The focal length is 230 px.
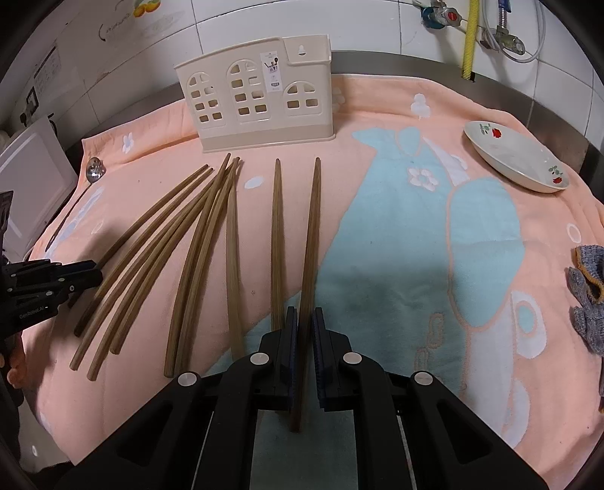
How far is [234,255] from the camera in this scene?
0.16 m

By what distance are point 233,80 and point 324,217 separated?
0.653 feet

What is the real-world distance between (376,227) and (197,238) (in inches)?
5.50

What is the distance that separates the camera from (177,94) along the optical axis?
29.2cm

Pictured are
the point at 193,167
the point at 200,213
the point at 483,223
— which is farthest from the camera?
the point at 193,167

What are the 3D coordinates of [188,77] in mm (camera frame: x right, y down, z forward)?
(-139, -221, 197)

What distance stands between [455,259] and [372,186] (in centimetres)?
10.0

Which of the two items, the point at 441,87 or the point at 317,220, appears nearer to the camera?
the point at 317,220

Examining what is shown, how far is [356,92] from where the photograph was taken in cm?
28.4

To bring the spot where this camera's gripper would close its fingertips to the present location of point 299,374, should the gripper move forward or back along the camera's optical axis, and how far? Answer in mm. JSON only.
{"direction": "back", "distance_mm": 21}

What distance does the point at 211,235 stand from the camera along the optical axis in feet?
0.57

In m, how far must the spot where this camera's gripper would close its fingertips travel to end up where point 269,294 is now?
0.03

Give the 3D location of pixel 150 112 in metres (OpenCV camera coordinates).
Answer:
(-0.290, -0.276, 0.309)

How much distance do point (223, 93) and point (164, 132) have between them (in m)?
0.19

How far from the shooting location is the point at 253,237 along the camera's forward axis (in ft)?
0.57

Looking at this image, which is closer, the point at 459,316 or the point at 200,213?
the point at 459,316

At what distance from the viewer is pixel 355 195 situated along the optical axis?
0.19 m

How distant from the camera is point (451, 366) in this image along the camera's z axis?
3.82 inches

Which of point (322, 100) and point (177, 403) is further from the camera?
point (322, 100)

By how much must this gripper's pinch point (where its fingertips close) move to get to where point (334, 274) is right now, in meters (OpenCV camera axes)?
(0.019, -0.025, 0.015)

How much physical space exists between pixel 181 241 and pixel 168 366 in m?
0.11

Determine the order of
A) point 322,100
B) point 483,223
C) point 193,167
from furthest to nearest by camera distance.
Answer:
1. point 193,167
2. point 322,100
3. point 483,223

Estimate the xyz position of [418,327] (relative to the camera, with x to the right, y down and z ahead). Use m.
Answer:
(0.066, 0.040, 0.115)

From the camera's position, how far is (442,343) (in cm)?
10.6

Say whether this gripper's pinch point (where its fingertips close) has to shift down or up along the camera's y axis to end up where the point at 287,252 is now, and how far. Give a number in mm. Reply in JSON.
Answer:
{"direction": "up", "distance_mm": 39}

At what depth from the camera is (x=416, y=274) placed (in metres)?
0.14

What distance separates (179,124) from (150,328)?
1.152 feet
